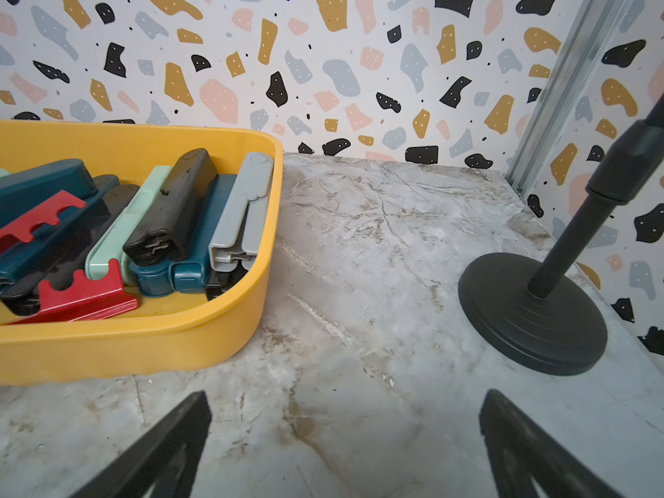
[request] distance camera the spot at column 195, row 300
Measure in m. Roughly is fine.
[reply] 0.23 m
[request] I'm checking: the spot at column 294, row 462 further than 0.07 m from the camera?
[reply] yes
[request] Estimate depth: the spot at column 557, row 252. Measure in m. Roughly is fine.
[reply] 0.20 m
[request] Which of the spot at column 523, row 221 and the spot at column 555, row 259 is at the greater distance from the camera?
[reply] the spot at column 523, row 221
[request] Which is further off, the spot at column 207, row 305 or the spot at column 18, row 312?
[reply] the spot at column 18, row 312
